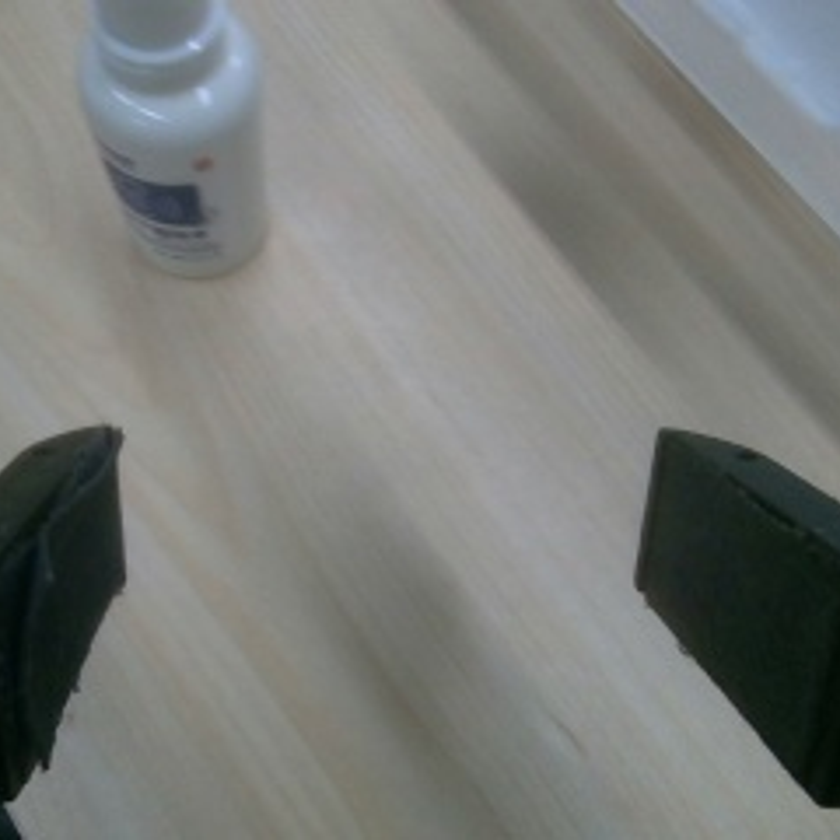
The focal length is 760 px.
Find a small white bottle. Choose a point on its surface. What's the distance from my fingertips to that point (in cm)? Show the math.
Where the fingertips would meet: pixel (370, 464), depth ~ 11.2 cm
Small white bottle: pixel (173, 148), depth ~ 12.3 cm
Forward = object depth - fingertip depth = 12.3 - 11.2 = 1.1 cm
Right of the fingertips ~ -3.1 cm
Down from the fingertips ~ -5.0 cm
Distance = sqrt(forward**2 + right**2 + down**2) = sqrt(1.1**2 + (-3.1)**2 + (-5.0)**2) = 6.0 cm
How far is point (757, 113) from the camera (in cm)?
18.3
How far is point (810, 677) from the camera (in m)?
0.070
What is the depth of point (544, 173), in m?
0.177
